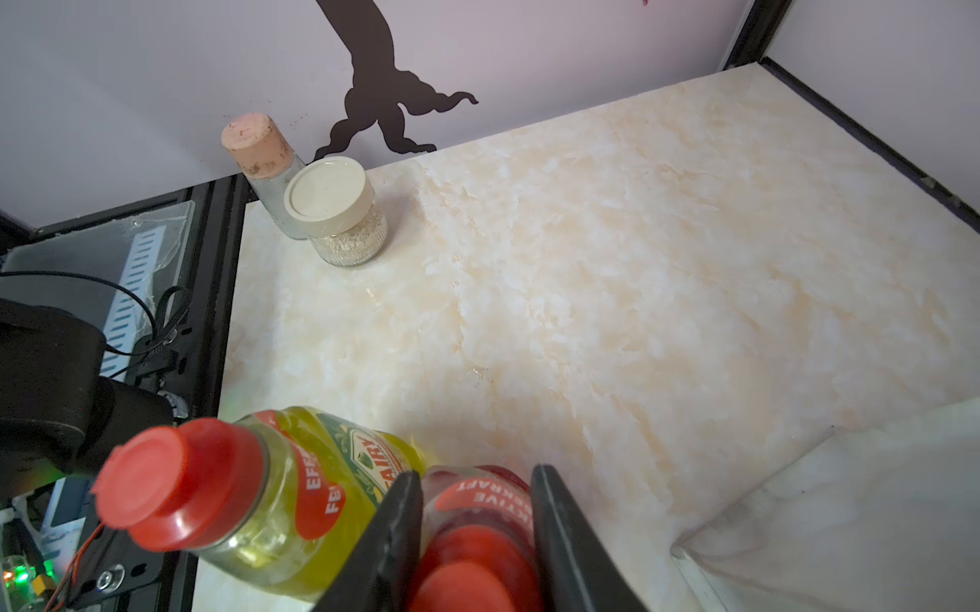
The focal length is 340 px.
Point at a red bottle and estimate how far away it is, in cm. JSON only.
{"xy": [478, 572], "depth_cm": 6.4}
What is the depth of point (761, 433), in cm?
25.1
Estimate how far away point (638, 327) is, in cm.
30.0
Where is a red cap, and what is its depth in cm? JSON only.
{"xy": [178, 483], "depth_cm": 8.0}
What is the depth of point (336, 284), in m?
0.355
